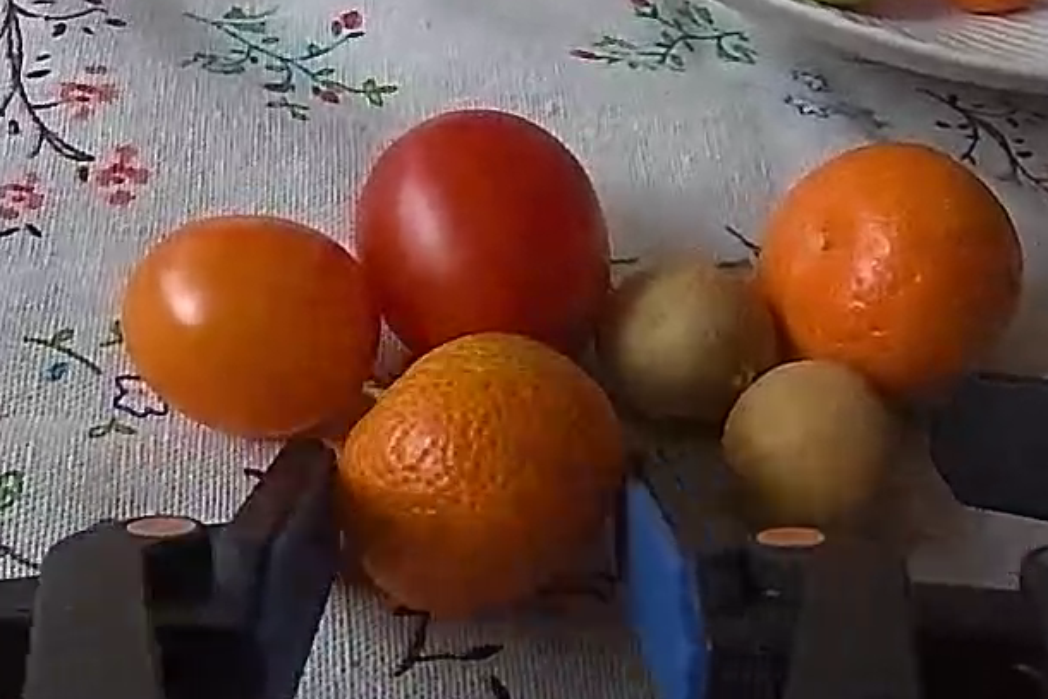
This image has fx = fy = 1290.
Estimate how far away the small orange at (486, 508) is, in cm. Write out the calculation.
True size ≈ 3.0 cm
Edge pixels: (464, 337), (500, 610)
Size in pixels = √((500 − 464)² + (610 − 337)²) = 275 px
Depth = focal length × true size / size in pixels = 1290 × 3.0 / 275 = 14.1 cm
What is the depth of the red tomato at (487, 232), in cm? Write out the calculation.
True size ≈ 3.3 cm
Edge pixels: (356, 232), (607, 232)
Size in pixels = 607 − 356 = 251 px
Depth = focal length × true size / size in pixels = 1290 × 3.3 / 251 = 17.0 cm
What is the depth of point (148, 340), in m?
0.157
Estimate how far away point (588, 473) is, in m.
0.133
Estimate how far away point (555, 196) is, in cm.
16.8
